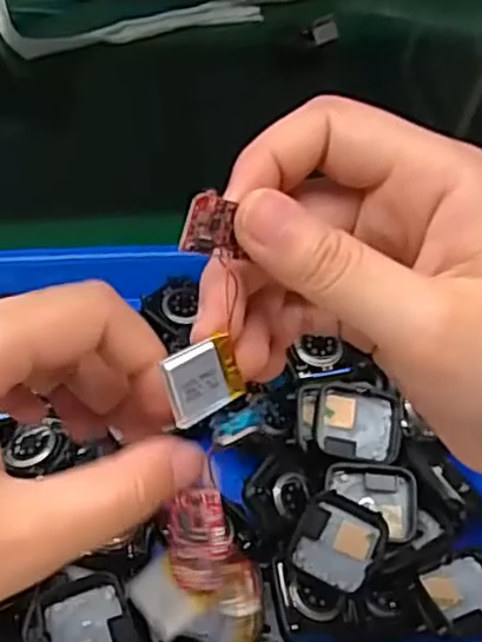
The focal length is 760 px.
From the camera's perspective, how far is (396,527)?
13.78 inches

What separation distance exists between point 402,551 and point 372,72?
208.7 cm

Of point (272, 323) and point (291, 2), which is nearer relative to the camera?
point (272, 323)

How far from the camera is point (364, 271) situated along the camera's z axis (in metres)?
0.189

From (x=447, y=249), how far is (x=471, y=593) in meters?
0.200

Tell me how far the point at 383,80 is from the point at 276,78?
5.424 ft

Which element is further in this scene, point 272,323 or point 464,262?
point 272,323

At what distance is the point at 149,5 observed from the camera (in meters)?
0.708

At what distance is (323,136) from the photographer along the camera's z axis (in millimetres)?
202

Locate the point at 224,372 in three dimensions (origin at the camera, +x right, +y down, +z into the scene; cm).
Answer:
(-0.4, 1.4, 19.6)

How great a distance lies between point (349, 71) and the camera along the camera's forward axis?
2.236 meters

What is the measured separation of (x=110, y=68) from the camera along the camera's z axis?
0.698 metres

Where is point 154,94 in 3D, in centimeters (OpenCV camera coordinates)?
(-8.0, -20.6, 71.6)

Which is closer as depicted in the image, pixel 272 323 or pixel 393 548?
pixel 272 323

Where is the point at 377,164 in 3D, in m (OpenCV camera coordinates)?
(0.035, -0.040, 0.202)

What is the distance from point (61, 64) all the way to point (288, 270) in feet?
1.868

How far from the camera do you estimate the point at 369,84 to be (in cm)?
225.3

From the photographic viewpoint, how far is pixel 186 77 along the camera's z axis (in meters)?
0.714

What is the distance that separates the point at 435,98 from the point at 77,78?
1780mm

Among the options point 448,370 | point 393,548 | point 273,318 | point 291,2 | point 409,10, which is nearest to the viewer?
point 448,370

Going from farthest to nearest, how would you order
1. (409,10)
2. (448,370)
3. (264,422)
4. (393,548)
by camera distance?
(409,10) → (264,422) → (393,548) → (448,370)

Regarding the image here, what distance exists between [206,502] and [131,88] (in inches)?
22.70

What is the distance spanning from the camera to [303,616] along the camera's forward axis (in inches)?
12.51
